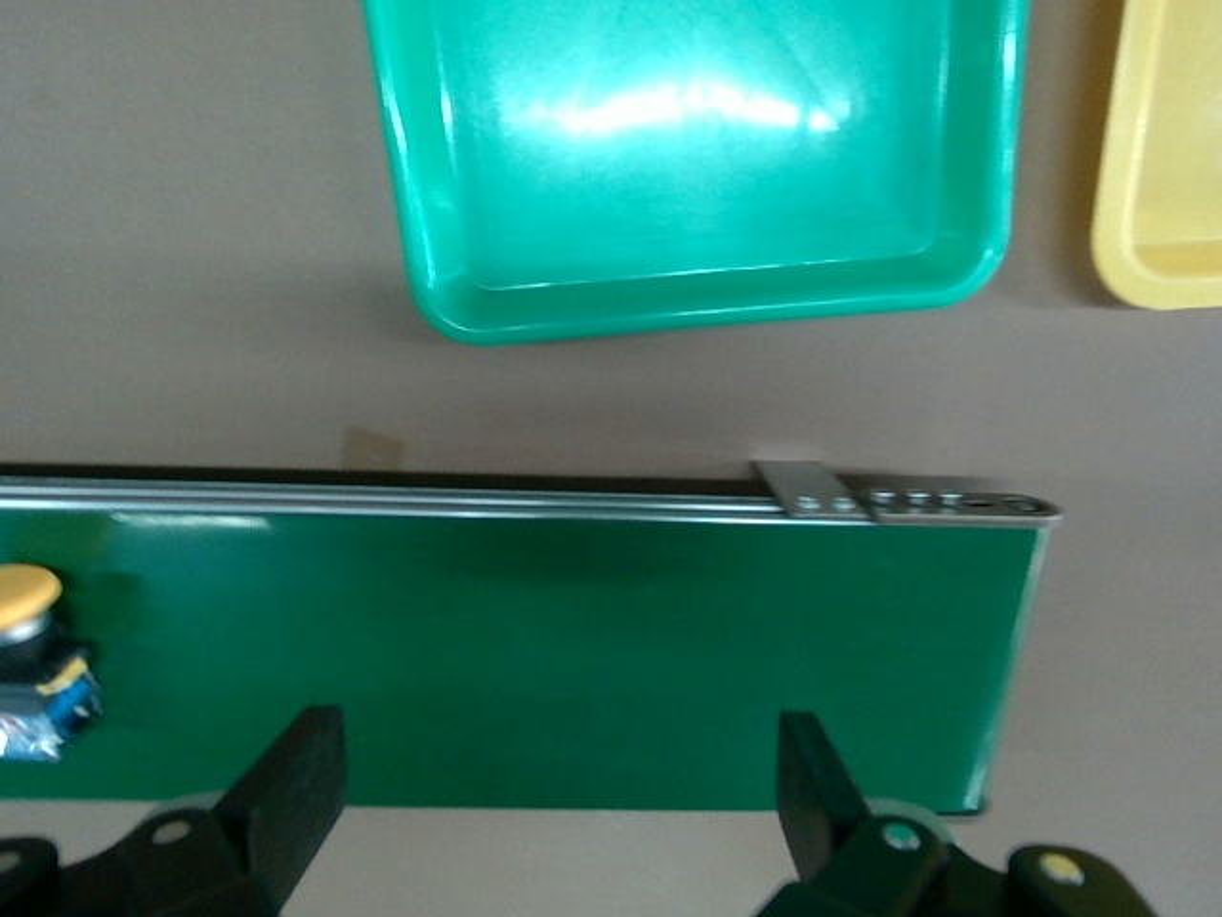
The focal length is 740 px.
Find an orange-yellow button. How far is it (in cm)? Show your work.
Position in the image: (31, 587)
Edge pixels: (31, 566), (31, 619)
Size in the image = 619 - 566 = 53 px
Physical size ≈ 2.2 cm
Distance from the camera = focal length × physical size / size in the image = 740 × 2.2 / 53 = 30.7 cm
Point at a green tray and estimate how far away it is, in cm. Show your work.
Position in the image: (613, 167)
Edge pixels: (392, 171), (1012, 171)
Size in the image = 1012 - 392 = 620 px
Physical size ≈ 25.1 cm
Distance from the camera = focal length × physical size / size in the image = 740 × 25.1 / 620 = 30.0 cm
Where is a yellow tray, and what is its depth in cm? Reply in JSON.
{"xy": [1156, 239], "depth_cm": 32.8}
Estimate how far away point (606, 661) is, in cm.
32.1
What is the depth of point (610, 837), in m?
0.44
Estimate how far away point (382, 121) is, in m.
0.29
